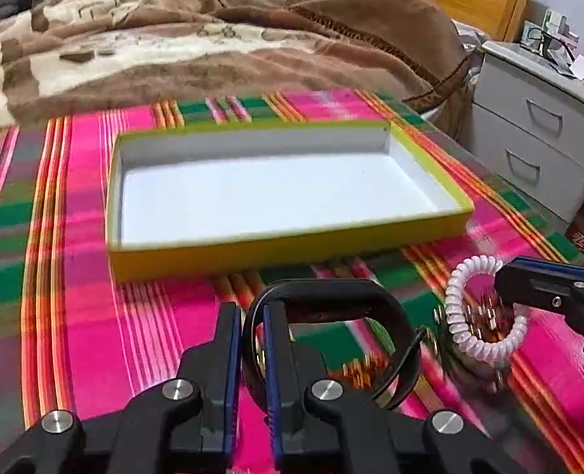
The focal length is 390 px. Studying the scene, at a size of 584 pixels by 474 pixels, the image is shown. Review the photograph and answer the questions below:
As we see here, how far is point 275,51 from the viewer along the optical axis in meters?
0.826

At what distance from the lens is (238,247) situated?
0.791 ft

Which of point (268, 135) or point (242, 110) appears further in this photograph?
point (242, 110)

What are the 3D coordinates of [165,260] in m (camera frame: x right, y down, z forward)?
(-0.077, 0.015, 0.230)

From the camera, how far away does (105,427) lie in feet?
0.230

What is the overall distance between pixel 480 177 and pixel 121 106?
0.526 m

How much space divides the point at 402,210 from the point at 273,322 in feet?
0.822

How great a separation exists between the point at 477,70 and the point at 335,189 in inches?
30.72

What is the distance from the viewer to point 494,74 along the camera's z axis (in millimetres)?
822

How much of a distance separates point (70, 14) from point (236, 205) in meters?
1.126

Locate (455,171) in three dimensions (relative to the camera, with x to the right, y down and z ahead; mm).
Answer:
(185, -70, 408)

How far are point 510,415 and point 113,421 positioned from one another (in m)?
0.227

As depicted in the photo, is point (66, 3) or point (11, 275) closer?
point (11, 275)

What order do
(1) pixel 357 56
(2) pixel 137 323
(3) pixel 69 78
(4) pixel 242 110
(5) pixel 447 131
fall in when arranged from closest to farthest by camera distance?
1. (2) pixel 137 323
2. (4) pixel 242 110
3. (3) pixel 69 78
4. (1) pixel 357 56
5. (5) pixel 447 131

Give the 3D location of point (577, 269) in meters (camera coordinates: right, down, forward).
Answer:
(0.144, 0.019, 0.156)

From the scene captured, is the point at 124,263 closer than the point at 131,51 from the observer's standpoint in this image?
Yes

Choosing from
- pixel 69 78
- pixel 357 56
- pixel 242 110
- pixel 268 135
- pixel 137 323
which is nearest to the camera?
pixel 137 323

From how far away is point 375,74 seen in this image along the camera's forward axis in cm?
78.5

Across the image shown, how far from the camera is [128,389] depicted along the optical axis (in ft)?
0.598

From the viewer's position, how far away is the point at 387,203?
0.340 metres

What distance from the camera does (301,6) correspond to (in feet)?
3.247

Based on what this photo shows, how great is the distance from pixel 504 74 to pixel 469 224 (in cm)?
70.2

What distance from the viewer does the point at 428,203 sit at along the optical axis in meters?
0.351
